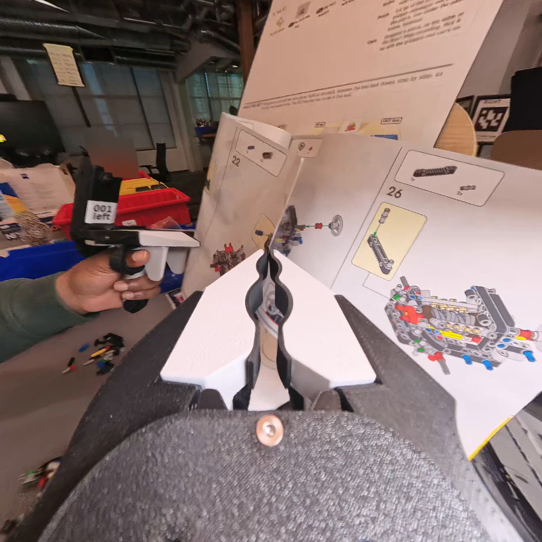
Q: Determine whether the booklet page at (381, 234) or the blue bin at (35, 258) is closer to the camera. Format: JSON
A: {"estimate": "booklet page"}
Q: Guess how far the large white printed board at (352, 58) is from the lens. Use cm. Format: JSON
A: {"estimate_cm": 21.0}
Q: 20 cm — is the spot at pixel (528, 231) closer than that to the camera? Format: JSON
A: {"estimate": true}
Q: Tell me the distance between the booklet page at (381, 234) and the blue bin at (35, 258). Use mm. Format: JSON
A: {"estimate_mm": 877}
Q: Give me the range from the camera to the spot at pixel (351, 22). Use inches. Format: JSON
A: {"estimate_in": 8.4}
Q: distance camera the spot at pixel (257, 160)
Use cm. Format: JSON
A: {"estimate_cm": 22.3}
